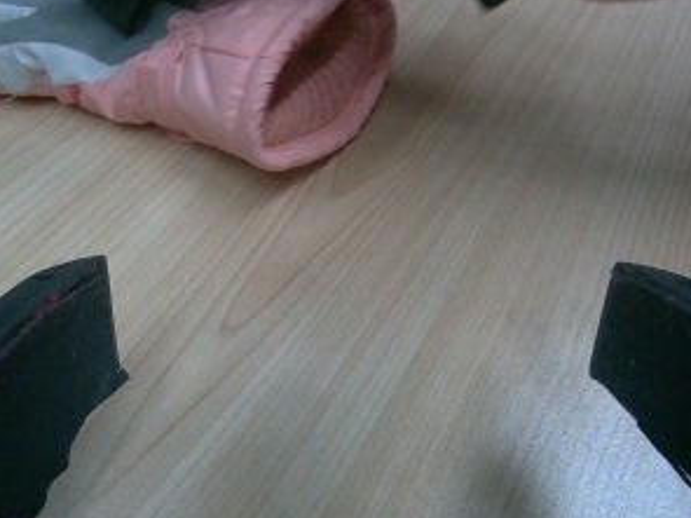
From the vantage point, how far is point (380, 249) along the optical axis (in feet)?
0.507

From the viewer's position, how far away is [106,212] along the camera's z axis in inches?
6.59

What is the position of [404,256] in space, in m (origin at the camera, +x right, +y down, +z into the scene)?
(0.017, -0.001, 0.153)

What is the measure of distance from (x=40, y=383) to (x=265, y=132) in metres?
0.111

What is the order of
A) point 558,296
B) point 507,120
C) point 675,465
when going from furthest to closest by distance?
1. point 507,120
2. point 558,296
3. point 675,465

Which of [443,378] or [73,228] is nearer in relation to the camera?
[443,378]

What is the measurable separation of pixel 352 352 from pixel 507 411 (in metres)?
0.040

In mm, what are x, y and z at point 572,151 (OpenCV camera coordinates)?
(77, -37, 179)

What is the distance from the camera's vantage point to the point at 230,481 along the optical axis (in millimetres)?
115

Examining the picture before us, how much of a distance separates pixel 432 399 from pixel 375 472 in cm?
2.2

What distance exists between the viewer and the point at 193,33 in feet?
0.533

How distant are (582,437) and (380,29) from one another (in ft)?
0.465

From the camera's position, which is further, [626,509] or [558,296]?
[558,296]

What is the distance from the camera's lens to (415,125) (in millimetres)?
190

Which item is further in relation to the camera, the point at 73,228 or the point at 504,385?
the point at 73,228

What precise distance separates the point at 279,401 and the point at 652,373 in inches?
3.14

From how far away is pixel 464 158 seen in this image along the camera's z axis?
0.178 m

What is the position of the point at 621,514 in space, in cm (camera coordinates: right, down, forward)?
(5.8, 5.4, 11.0)

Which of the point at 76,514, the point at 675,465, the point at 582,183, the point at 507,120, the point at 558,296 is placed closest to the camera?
the point at 675,465

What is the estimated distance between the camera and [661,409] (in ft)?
0.267

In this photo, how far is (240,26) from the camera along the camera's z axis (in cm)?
15.3

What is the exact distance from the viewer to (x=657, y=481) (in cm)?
11.4

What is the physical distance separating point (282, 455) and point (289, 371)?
0.070 feet
